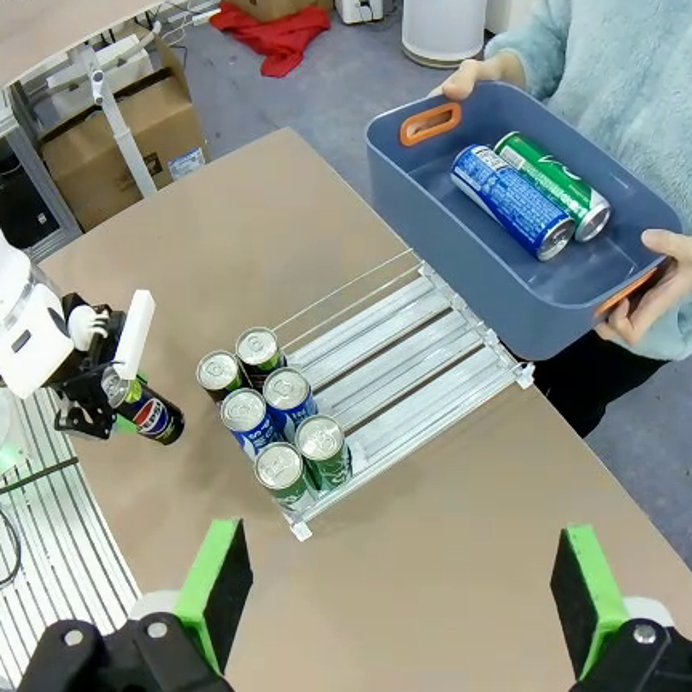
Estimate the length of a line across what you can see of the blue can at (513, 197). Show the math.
True span ≈ 5.7 cm
Edge pixels: (493, 221), (530, 180)
Span in pixels = √((530 − 493)² + (221 − 180)²) = 55 px
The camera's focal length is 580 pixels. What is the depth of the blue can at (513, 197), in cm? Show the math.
Distance = focal length × true span / span in pixels = 580 × 5.7 / 55 = 60.1 cm
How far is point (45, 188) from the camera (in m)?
1.64
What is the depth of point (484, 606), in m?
0.65
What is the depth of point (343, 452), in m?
0.61
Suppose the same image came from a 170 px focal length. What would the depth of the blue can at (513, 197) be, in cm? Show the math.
Distance = focal length × true span / span in pixels = 170 × 5.7 / 55 = 17.6 cm
